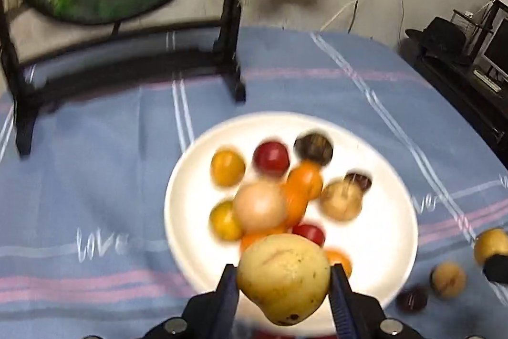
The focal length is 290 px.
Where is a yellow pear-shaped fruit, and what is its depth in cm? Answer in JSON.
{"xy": [283, 281], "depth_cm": 10.1}
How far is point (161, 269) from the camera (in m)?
0.24
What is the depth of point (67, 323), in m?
0.19
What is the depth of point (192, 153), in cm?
29.3
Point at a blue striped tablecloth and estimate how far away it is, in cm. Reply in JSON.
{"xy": [67, 188], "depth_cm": 26.7}
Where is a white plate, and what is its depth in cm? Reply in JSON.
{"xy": [388, 199], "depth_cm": 32.2}
